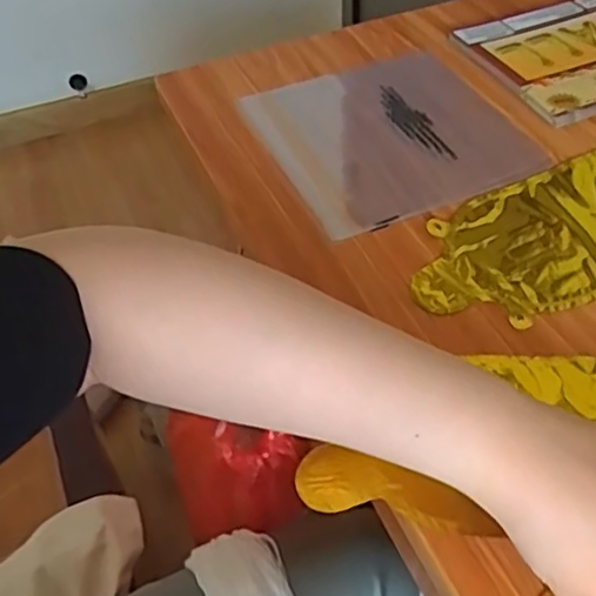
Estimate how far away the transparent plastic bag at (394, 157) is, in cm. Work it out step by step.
Opposite edges: (239, 101), (549, 163)
Real size ≈ 26.5 cm
Apparent size = √((549 - 239)² + (163 - 101)²) = 316 px
Focal length ≈ 690 px
Depth = focal length · real size / apparent size = 690 · 26.5 / 316 = 57.9 cm
